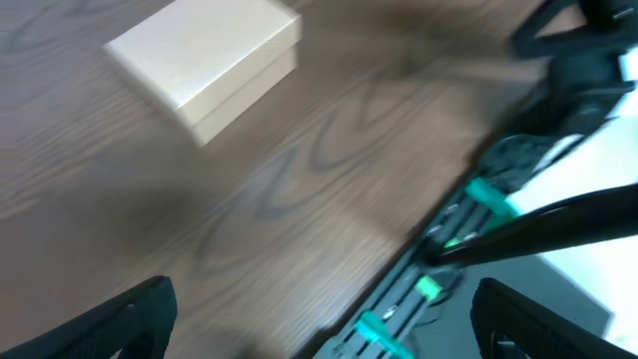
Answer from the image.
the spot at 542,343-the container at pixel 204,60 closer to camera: the spot at 542,343
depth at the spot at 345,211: 17.3 inches
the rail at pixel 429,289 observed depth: 15.4 inches
